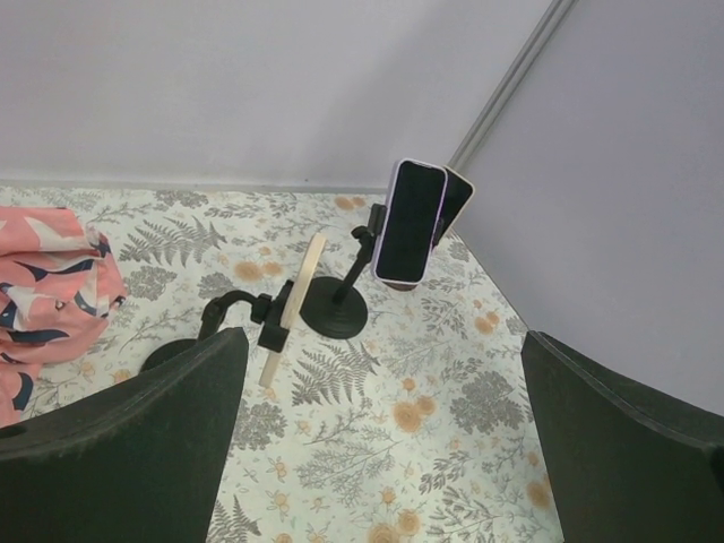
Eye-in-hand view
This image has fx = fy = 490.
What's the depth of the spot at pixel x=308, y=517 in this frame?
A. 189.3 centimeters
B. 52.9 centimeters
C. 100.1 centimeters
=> B.
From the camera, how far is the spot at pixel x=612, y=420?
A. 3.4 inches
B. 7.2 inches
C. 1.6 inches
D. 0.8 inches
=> A.
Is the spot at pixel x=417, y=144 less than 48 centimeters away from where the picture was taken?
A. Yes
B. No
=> B.
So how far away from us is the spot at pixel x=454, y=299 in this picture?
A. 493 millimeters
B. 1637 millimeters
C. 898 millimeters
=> C.
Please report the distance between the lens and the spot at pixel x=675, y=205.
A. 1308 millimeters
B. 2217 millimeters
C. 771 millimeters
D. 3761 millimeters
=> C.
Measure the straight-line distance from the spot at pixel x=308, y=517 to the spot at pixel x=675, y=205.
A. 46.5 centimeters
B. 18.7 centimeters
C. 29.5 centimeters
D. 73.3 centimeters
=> D.
